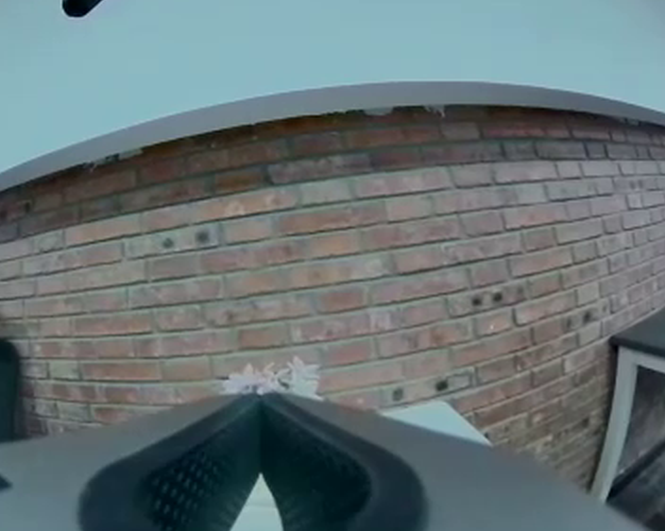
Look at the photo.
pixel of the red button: red button not found
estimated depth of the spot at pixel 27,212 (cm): 49.6
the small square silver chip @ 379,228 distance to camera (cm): not in the image
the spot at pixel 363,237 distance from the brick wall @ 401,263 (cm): 10.4
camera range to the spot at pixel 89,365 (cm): 53.0
